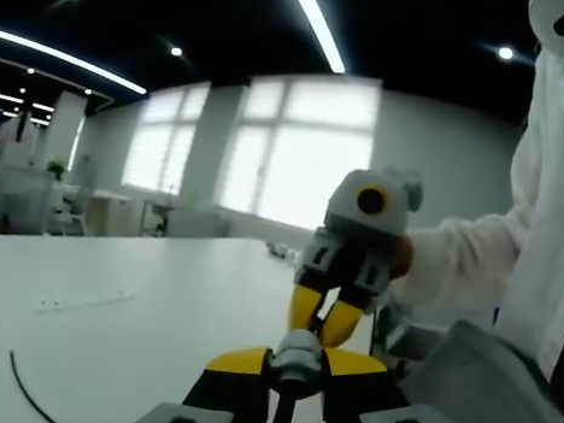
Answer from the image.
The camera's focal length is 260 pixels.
Of the gland @ (297, 358) and point (416, 111), the more remote from the camera is point (416, 111).
Point (382, 84) sits 2.4m from the camera.
Measured point to point, the gland @ (297, 358) and point (416, 111) are 2.7m apart.
From where the picture was taken, point (272, 182) is about 2.8m away.
Relative to the camera, point (342, 19) sits at a depth of 1.8m.
The estimated depth of point (162, 231) from the camera is 3.1m.
Of the pair point (406, 93) and point (345, 233), the one farther out is point (406, 93).
